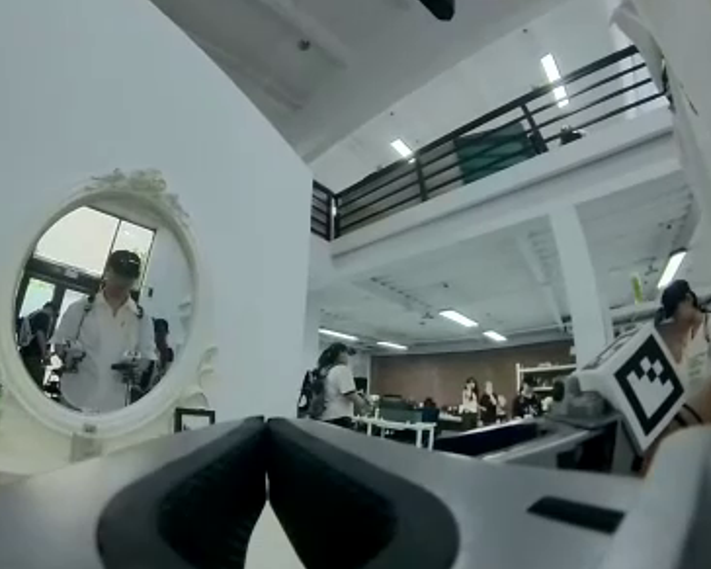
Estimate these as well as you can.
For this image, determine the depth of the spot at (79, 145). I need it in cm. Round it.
51 centimeters
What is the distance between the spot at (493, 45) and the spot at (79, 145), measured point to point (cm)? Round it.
502 centimeters
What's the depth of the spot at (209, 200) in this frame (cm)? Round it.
85 centimeters
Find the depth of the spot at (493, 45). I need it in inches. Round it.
138 inches
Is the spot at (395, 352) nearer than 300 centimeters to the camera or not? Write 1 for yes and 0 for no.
0
